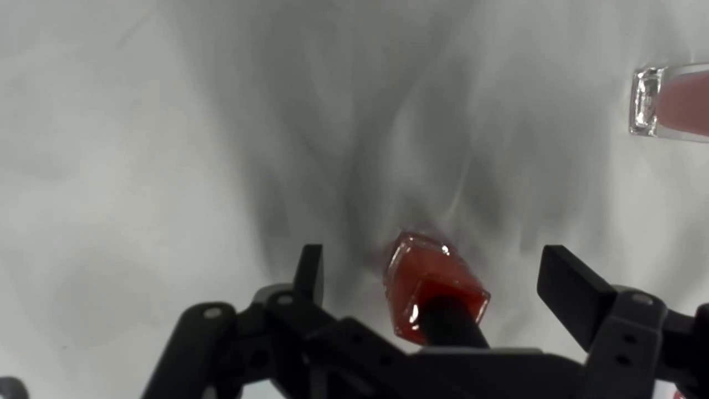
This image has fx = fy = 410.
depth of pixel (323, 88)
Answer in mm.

160 millimetres

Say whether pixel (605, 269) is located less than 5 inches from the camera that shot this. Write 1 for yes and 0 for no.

0

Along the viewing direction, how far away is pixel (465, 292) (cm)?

13.8 centimetres

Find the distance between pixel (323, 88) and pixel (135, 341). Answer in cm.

14.0 centimetres

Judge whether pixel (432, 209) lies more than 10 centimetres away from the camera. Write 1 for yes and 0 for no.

1

